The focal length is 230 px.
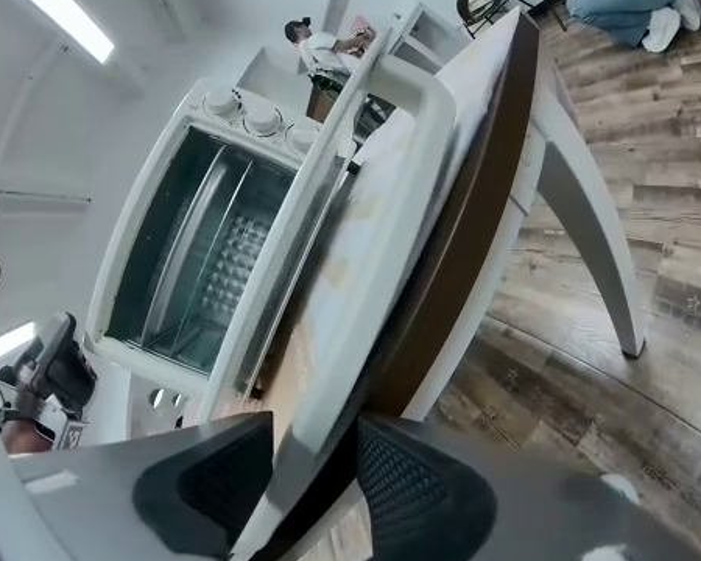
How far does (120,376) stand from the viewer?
2.31 meters

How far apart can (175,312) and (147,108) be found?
343.1cm

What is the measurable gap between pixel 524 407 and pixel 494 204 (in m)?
0.80

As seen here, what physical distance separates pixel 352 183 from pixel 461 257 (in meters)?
0.29

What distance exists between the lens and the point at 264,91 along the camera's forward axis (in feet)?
11.14

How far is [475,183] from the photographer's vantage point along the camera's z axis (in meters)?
0.10

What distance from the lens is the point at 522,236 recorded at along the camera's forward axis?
2.850 feet

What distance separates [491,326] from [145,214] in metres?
1.05

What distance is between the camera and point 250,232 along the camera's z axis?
1.646 feet

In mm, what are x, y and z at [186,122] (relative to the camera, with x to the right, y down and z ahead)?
(-215, -222, 243)

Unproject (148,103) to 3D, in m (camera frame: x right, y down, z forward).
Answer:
(-2.341, -2.234, 1.866)

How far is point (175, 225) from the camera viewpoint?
30.5cm

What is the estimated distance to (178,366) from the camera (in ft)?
0.86

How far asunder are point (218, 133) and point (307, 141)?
0.400ft

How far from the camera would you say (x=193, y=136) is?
0.860ft

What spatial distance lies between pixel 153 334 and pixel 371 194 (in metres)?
0.35

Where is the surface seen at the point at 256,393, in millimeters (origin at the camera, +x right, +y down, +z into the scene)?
(-138, 169, 308)

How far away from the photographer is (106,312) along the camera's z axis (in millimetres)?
214
